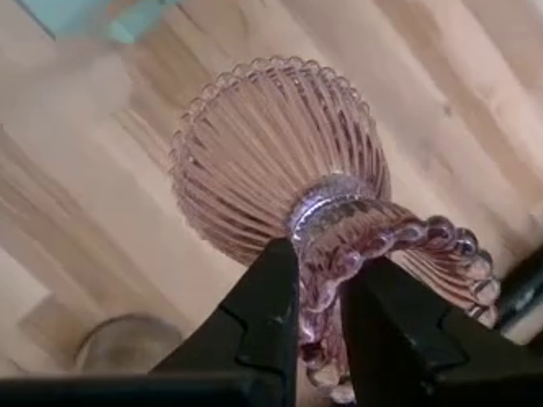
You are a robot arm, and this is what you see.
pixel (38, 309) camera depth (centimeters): 33.6
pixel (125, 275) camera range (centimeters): 33.7
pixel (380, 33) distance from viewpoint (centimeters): 31.5
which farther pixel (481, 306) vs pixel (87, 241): pixel (87, 241)
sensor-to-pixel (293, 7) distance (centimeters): 30.4
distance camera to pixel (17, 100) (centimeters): 29.9
